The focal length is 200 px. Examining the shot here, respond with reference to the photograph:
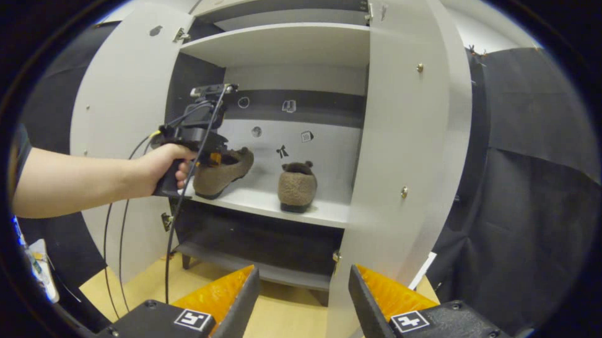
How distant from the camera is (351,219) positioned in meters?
0.317

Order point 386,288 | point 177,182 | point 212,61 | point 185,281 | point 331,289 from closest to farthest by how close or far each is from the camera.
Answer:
point 386,288
point 177,182
point 331,289
point 185,281
point 212,61

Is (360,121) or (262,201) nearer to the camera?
(262,201)

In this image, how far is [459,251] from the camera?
818 mm

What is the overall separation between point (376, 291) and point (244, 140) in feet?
2.207

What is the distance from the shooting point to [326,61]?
0.538 m

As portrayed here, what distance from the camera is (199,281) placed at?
452 mm

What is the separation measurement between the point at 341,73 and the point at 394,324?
667 millimetres

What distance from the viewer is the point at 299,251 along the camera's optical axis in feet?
1.717

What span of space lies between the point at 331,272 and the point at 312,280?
6.1 centimetres

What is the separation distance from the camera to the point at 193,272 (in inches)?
19.12

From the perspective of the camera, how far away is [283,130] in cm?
64.4

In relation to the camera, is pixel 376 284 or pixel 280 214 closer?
pixel 376 284

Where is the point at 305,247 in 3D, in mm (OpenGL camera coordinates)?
(11, -265, -546)

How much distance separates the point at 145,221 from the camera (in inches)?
14.33

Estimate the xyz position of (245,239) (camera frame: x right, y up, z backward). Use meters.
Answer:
(-0.173, -0.243, -0.557)

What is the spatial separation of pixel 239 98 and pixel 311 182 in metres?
0.480
